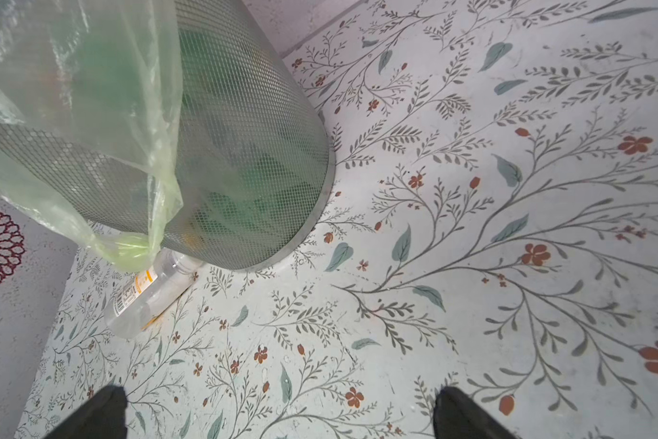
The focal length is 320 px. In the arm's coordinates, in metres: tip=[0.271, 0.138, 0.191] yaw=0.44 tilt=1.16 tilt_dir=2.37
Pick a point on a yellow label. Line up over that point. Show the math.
Yellow label: at (144, 282)
Where the gripper would land: (445, 423)
Error right in the picture ≈ -0.301 m
Error up in the picture ≈ 0.149 m
Picture right, in the arm's axes = (cos(yaw), sin(yaw)) = (cos(0.44), sin(0.44)) = (0.905, 0.426)
Picture up, in the arm's axes = (-sin(yaw), cos(yaw)) = (-0.426, 0.905)
Move = error right * picture right + error up * picture up = -0.301 * (0.905, 0.426) + 0.149 * (-0.426, 0.905) = (-0.336, 0.007) m
Target = tip + move = (0.271, 0.138) + (-0.336, 0.007) = (-0.065, 0.145) m
Distance to move = sqrt((-0.336)^2 + 0.007^2) = 0.336 m
Lined up before the move (within 0.02 m)? 0.336 >= 0.02, so no
